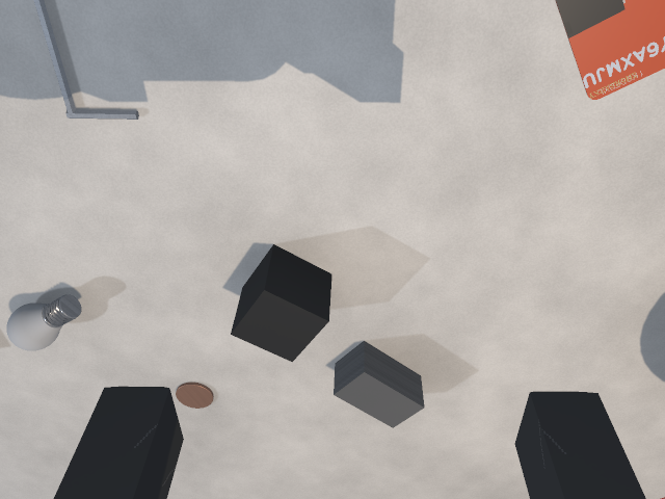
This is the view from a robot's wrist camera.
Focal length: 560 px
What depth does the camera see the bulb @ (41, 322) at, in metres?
0.253 m, roughly.

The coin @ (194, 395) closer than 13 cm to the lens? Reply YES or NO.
NO

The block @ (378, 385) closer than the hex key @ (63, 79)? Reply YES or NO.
NO

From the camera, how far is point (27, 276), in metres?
0.259 m from the camera.

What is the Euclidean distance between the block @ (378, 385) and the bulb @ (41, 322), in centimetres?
Approximately 15.7 cm.

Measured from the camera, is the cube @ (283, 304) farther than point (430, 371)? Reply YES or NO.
NO

